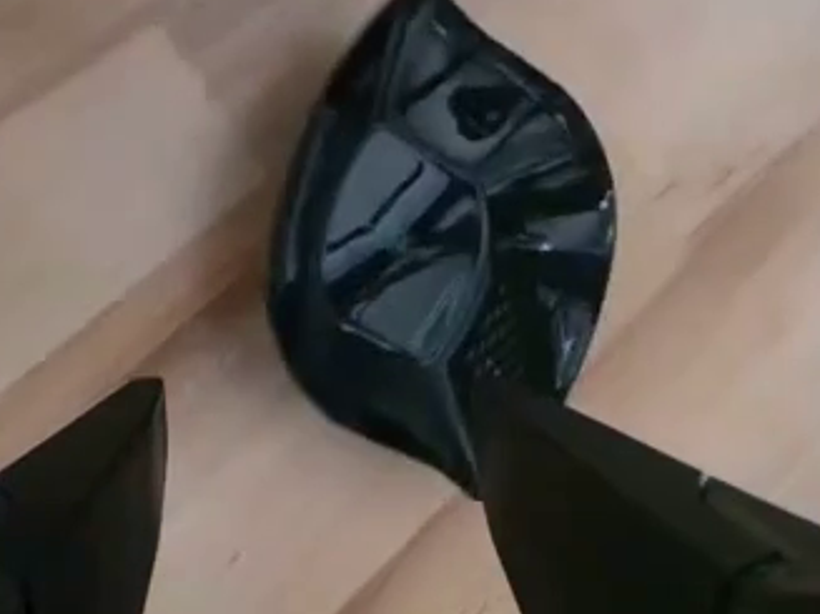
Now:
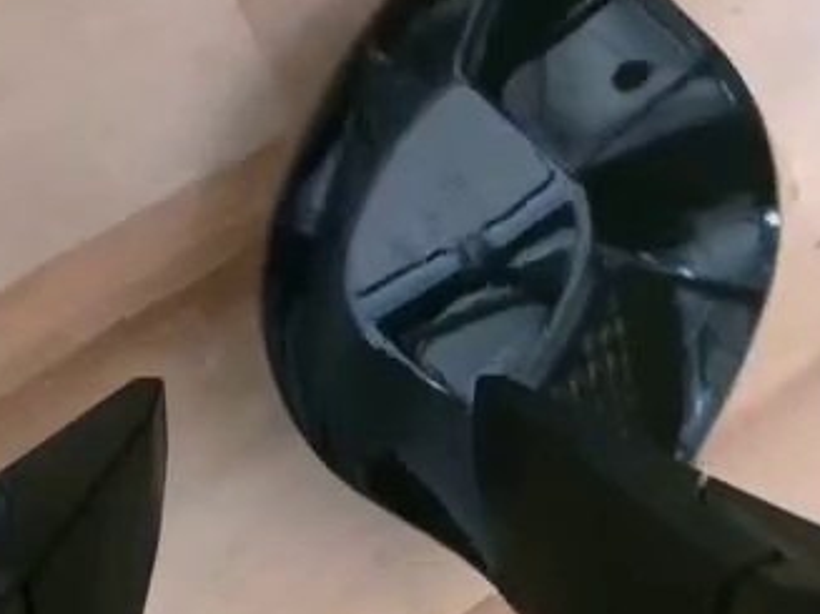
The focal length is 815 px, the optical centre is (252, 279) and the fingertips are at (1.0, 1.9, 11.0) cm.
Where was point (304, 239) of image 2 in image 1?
[291, 254]
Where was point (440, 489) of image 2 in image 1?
[406, 420]
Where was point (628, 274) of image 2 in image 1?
[510, 253]
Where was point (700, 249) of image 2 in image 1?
[556, 233]
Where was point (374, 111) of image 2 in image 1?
[329, 150]
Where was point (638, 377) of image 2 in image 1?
[521, 334]
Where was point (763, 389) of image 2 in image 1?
[620, 322]
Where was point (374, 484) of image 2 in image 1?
[364, 422]
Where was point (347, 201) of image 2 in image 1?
[318, 220]
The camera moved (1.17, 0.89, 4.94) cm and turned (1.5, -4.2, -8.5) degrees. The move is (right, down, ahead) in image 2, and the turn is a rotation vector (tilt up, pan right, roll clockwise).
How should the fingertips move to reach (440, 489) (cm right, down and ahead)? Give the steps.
In image 1: (406, 420)
Lens distortion: small, but the point shifts too little to triangulate reliably
Depth ≈ 12.1 cm
Right of the camera = (x − centre x) × depth ÷ focal length = (440 − 252) × 12.1 ÷ 815 = 2.8 cm
Down from the camera = (y − centre y) × depth ÷ focal length = (489 − 279) × 12.1 ÷ 815 = 3.1 cm
Offset = (right, down, depth) − fingertips = (2.8, 3.1, 12.1) − (1.0, 1.9, 11.0) = (1.8, 1.2, 1.1) cm
Is that point where the fingertips would close? maybe
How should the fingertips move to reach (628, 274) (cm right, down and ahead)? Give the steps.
In image 1: (510, 253)
Lens distortion: small
Without the rotation = (510, 253) rotated by (-1.5, 4.2, 8.5) degrees = (577, 318)
Disparity in x = 577 − 628 = -51 px
Pixels from centre = 577 − 252 = 325 px
Depth = (focal length × move right − pixels from centre × move ahead) ÷ disparity = (815 × 1.17 − 325 × 4.94) ÷ (-51) = (953.55 − 1605.5) ÷ (-51) = -651.95 ÷ (-51) = 12.8 cm
Right of the camera = (x − centre x) × depth ÷ focal length = (628 − 252) × 12.8 ÷ 815 = 5.9 cm
Down from the camera = (y − centre y) × depth ÷ focal length = (274 − 279) × 12.8 ÷ 815 = -0.1 cm
Offset = (right, down, depth) − fingertips = (5.9, -0.1, 12.8) − (1.0, 1.9, 11.0) = (4.9, -2.0, 1.8) cm
Is that point where the fingertips would close? no
